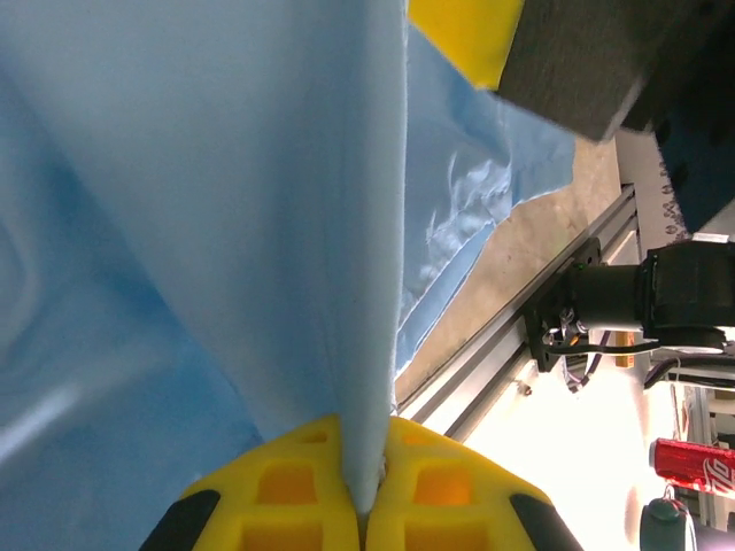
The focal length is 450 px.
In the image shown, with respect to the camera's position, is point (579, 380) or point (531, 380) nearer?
point (531, 380)

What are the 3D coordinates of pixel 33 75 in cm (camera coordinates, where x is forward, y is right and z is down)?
(12.9, -9.4, -5.9)

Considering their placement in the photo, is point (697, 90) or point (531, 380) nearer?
point (697, 90)

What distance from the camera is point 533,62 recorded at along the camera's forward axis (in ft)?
0.325

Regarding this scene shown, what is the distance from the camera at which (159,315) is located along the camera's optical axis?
16.2cm

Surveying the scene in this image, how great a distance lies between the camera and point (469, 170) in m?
0.269

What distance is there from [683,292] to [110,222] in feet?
1.323

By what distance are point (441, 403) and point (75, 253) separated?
8.99 inches

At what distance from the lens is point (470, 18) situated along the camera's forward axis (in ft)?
0.314

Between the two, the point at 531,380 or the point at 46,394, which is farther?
the point at 531,380

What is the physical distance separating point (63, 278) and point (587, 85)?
0.516ft

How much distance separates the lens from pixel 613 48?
0.309 feet

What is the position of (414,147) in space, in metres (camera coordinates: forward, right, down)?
(0.251, 0.030, -0.073)

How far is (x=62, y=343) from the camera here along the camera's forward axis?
140mm

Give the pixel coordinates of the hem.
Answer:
(379, 300)

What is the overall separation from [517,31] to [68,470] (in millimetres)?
175

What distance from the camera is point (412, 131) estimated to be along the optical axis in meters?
0.252

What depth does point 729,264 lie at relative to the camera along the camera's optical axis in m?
0.346
